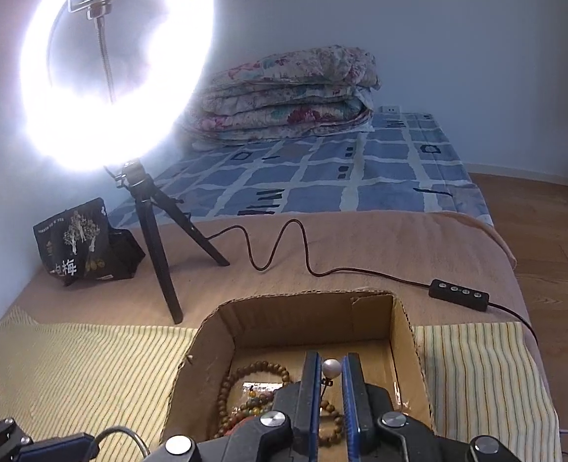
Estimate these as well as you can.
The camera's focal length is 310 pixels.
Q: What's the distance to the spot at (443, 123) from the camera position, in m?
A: 1.291 m.
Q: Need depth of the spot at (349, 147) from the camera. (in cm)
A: 85.9 cm.
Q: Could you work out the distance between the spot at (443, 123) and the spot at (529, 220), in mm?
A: 639 mm.
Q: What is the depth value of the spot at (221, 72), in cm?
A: 101.8 cm.
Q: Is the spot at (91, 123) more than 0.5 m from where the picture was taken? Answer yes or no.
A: No.
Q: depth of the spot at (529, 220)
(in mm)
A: 921 mm.
